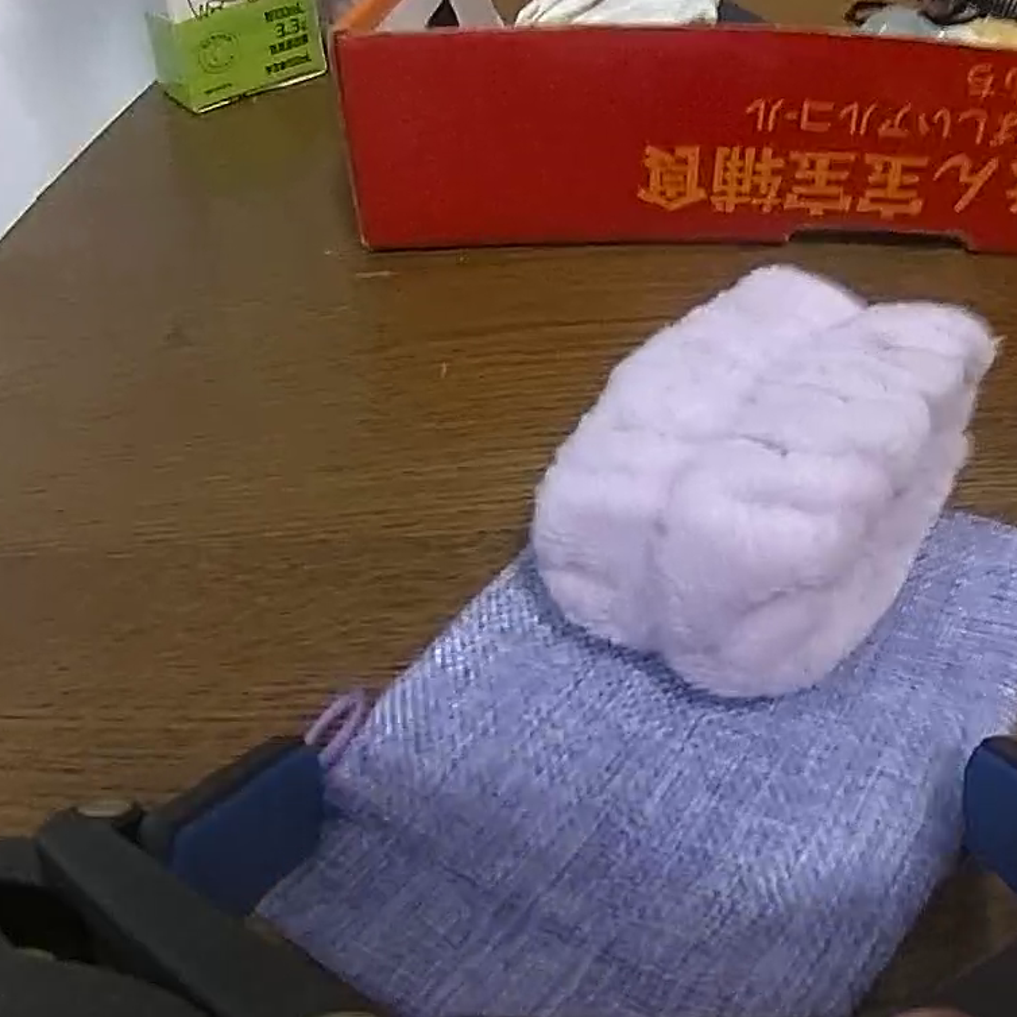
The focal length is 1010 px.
In image coordinates, must the purple towel located at (557, 834) move up or down to reach the white cloth located at (745, 498)?
=> up
Seen in the photo, is the cardboard box located at (490, 132) positioned left or right of the white cloth located at (745, 498)?
=> left
The purple towel located at (557, 834): which way does the white cloth located at (745, 498) have to move to get there, right or left?
=> left
Picture-wise, does getting the white cloth located at (745, 498) to the cardboard box located at (490, 132) require moving it down or up?
=> up
The cardboard box located at (490, 132) doesn't move, so does the purple towel located at (557, 834) have to travel farther from the camera or closer to the camera to get to it?
=> farther
The white cloth located at (745, 498) is the target. Does the cardboard box located at (490, 132) need to go farther from the camera or closer to it to reach it? Answer with one word.
=> closer
Does the white cloth located at (745, 498) measure narrower than 0.1 meters?
=> yep
